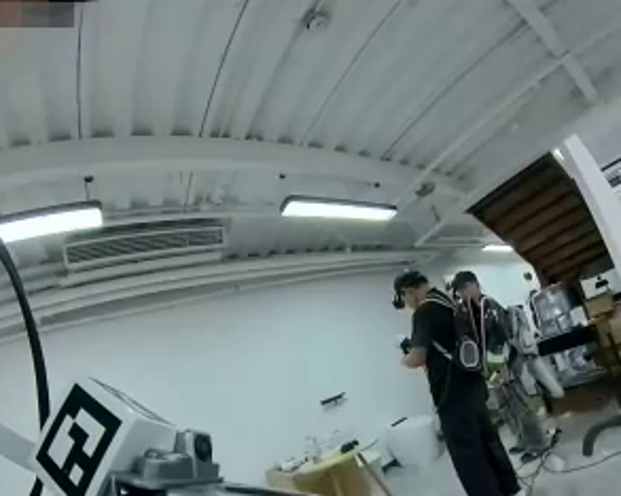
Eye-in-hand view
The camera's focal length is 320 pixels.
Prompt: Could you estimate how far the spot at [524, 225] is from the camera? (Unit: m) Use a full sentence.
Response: Along the camera's viewing axis, the spot at [524, 225] is 3.50 m out.

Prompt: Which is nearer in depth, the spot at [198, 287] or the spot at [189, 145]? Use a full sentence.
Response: Looking at the spot at [198, 287] and the spot at [189, 145], the camera sits closer to the spot at [189, 145].

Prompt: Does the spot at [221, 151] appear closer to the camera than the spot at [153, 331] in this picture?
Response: Yes.

